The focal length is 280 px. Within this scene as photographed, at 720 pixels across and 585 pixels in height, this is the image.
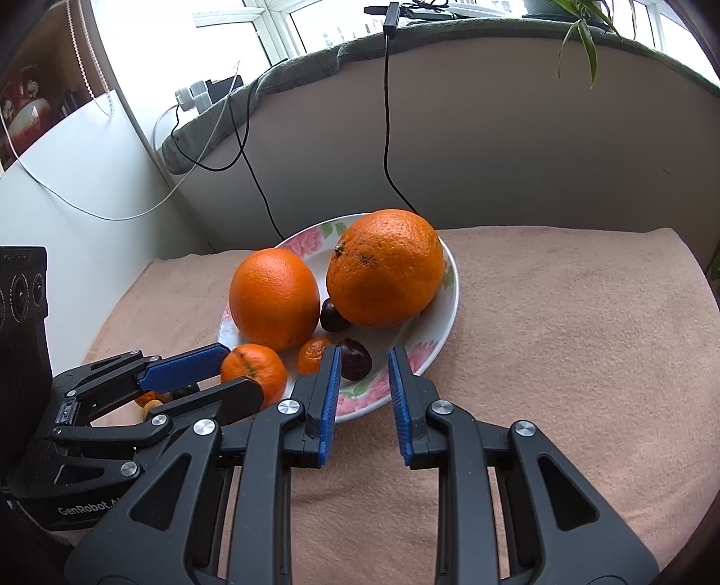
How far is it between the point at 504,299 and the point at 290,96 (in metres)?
0.343

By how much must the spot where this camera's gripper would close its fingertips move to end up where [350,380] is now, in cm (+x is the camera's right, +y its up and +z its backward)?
(-0.7, -1.8, -2.2)

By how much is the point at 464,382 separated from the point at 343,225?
165 mm

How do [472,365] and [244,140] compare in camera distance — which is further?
[244,140]

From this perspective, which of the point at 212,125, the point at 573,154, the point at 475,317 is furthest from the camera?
the point at 212,125

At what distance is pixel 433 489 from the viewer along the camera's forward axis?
0.108 m

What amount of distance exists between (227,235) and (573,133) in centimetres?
64.0

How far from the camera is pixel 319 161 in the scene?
0.359m

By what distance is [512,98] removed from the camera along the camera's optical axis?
22.8cm

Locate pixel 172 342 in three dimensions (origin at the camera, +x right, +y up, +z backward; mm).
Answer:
(-214, -66, -255)

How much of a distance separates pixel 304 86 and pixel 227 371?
1.097 feet

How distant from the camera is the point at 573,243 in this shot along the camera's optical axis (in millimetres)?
179

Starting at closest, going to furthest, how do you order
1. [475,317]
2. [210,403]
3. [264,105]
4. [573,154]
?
[210,403]
[475,317]
[573,154]
[264,105]

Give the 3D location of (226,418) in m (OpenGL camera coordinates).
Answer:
(-0.058, -0.058, -0.099)

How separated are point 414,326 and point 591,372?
117mm

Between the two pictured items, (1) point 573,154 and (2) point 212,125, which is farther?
(2) point 212,125

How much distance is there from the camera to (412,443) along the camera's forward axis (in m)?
0.068

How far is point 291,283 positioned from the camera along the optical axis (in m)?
0.168

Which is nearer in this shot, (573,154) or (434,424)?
(434,424)

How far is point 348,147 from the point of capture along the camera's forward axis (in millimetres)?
334

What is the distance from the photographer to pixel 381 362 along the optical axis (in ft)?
0.510

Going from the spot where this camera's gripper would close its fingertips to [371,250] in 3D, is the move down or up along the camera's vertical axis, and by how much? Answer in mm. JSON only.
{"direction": "up", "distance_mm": 53}

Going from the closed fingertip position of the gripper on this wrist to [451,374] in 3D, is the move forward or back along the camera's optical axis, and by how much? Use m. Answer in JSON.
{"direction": "forward", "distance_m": 0.021}

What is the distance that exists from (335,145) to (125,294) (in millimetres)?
482

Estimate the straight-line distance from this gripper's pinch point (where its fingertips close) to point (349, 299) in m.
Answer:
0.033

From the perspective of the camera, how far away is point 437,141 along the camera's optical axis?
29.8 centimetres

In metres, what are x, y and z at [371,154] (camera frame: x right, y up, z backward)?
(0.012, 0.169, -0.335)
